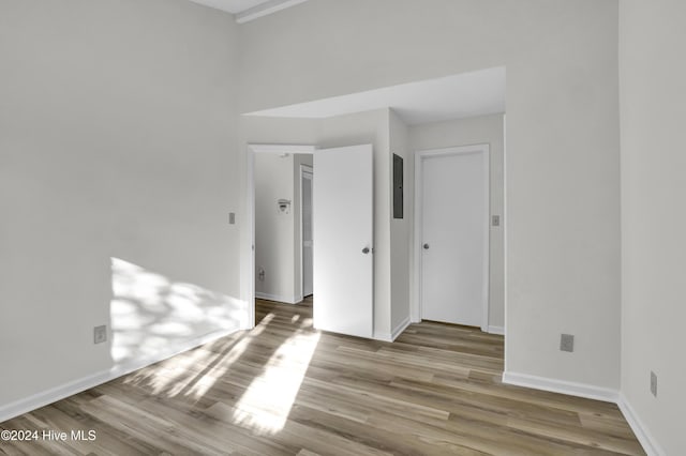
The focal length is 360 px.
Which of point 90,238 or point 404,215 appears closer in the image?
point 90,238

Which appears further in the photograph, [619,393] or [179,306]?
[179,306]

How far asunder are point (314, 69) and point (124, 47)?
5.21ft

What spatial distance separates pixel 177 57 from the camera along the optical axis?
10.8ft

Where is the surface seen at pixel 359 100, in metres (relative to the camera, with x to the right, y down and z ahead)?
(0.16, -1.22, 3.39)

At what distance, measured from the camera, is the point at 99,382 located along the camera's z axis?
8.80ft

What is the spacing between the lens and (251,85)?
151 inches

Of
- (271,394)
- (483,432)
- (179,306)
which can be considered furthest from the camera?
(179,306)

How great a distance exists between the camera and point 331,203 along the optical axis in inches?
151

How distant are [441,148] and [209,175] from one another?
257 centimetres

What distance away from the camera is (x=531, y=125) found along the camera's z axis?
8.56ft

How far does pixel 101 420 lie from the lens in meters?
2.22

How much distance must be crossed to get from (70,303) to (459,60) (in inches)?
134

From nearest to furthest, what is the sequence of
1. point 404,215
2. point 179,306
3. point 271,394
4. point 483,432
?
point 483,432 < point 271,394 < point 179,306 < point 404,215

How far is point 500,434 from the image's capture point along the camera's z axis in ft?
6.79

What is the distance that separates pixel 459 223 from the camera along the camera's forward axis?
4.17m

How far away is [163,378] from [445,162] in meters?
3.56

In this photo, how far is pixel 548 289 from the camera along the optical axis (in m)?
2.58

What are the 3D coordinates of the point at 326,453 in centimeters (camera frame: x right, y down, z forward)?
(-9, 119, 188)

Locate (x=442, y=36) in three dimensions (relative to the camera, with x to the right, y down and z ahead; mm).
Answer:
(795, -1533, 2859)

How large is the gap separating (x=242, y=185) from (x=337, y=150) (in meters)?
1.11

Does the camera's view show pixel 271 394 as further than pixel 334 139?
No

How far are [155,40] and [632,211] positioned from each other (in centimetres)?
384
